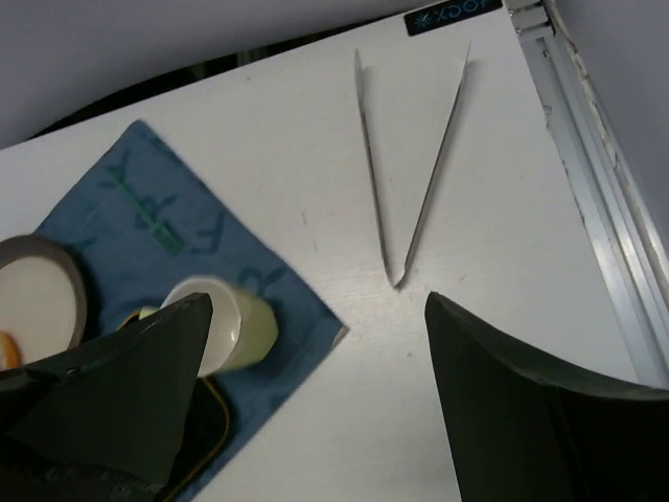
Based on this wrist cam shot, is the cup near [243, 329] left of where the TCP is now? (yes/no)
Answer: Yes.
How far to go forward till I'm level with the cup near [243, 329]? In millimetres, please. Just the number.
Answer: 87
